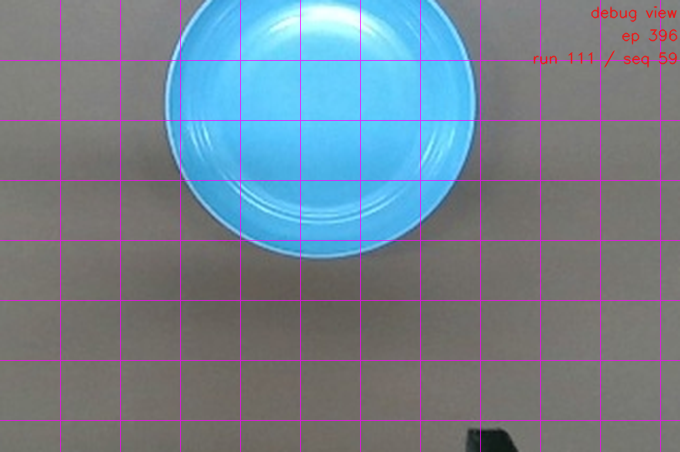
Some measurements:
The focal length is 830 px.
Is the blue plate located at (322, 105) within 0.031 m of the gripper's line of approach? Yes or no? No.
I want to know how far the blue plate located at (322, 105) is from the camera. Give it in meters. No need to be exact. Approximately 0.54 m.
